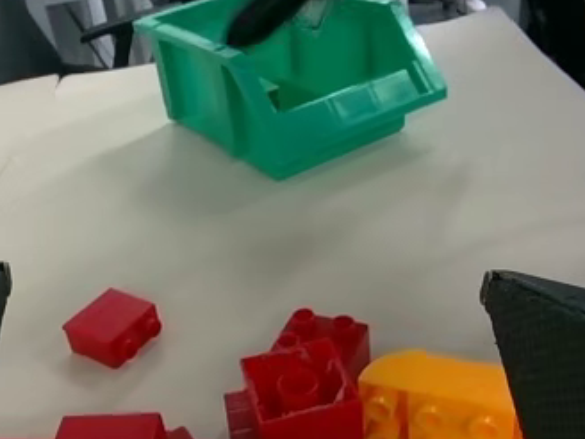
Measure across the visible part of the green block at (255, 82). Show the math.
Actual size ≈ 18.5 cm
Endpoints: (170, 114), (413, 25)
Apparent size = √((413 − 170)² + (114 − 25)²) = 259 px
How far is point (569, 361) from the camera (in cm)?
8.0
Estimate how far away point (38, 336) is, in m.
0.351
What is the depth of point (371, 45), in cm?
48.9
